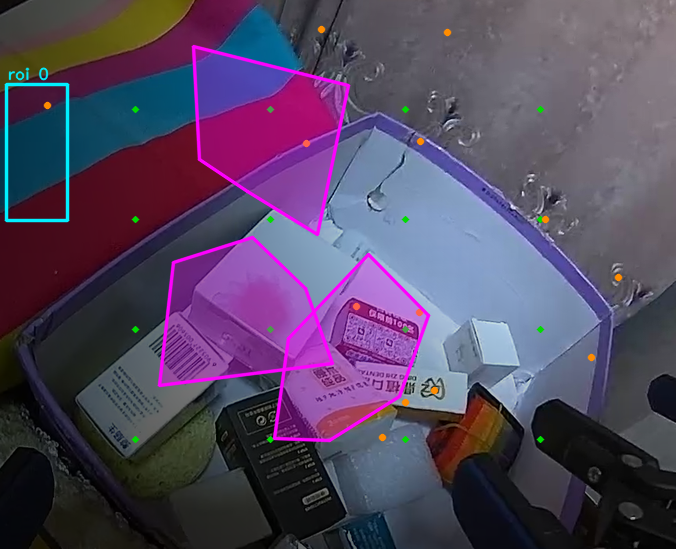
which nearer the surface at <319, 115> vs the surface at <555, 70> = the surface at <319, 115>
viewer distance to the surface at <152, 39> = 32.8 centimeters
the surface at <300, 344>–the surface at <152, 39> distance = 26.6 centimeters
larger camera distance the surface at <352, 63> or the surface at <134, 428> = the surface at <352, 63>
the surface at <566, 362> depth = 35.0 centimeters
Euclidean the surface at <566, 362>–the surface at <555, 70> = 62.4 centimeters
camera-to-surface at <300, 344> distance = 25.4 centimeters
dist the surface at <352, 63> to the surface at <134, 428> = 88.6 centimeters
